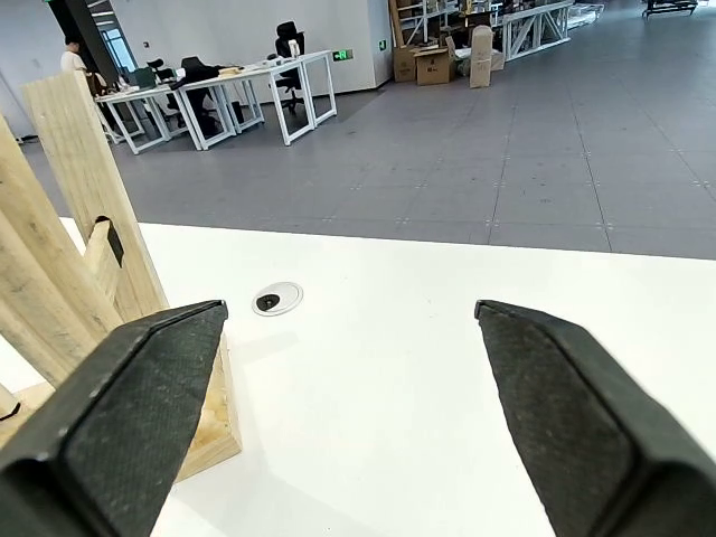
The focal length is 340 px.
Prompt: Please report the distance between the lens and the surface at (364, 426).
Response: about 9.5 inches

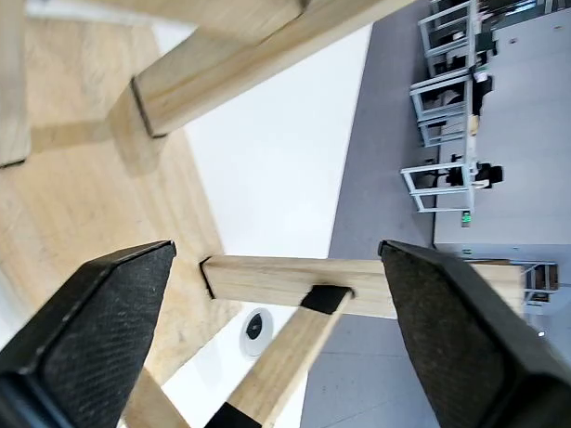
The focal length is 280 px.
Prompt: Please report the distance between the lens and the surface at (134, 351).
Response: about 2.9 inches

